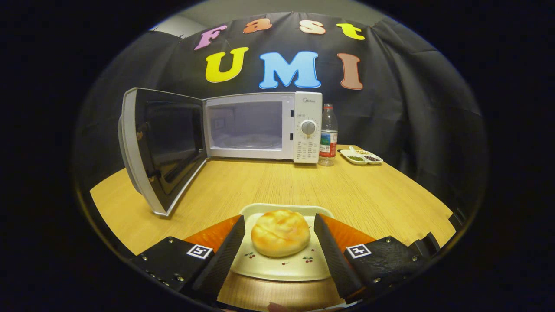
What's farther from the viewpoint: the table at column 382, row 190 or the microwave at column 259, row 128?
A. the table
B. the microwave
B
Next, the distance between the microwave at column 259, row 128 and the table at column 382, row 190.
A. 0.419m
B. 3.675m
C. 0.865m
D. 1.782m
A
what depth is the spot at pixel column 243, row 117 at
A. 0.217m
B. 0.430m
B
